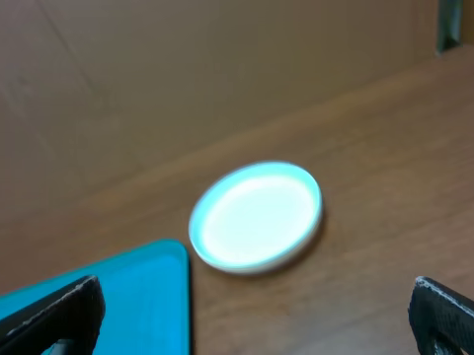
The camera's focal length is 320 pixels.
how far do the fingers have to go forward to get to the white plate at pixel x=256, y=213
32.5 cm
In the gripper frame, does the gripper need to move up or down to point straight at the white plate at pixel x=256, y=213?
down
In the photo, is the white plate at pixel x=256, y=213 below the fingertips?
no
